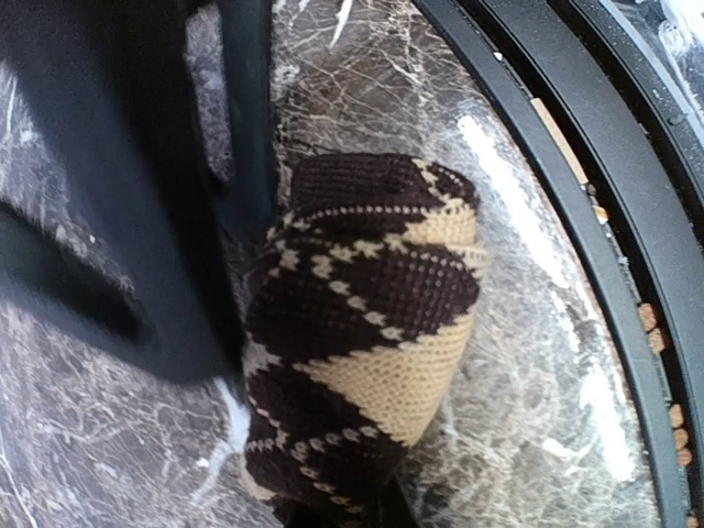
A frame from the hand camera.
If you measured from the camera, would the marble table near (517, 363) or the rolled argyle sock near (363, 330) be closer?
Answer: rolled argyle sock
how much behind pixel (270, 474) is pixel (388, 86)
Report lengths in centimeters.
Answer: 3.7
From the camera's point of view, is pixel (419, 96) more than 24 centimeters away? (yes/no)
Answer: No
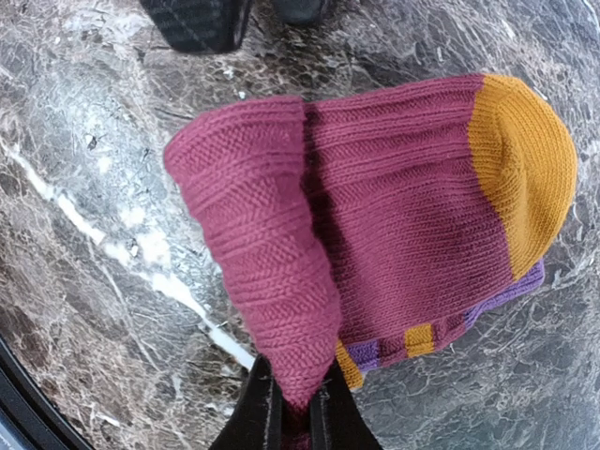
how much behind pixel (314, 360) is pixel (337, 276)
Report lengths in centimeters.
Answer: 2.4
From the camera's point of view, is pixel (521, 88) more than 3 centimeters away? (yes/no)
Answer: Yes
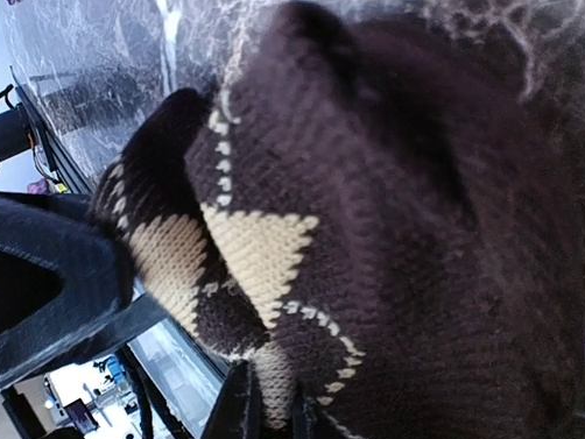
how much behind pixel (319, 27) is pixel (68, 317)
Report lengths in centimeters.
Answer: 2.5
From the camera's point of view, is pixel (217, 252) more than 6 centimeters away? (yes/no)
Answer: Yes
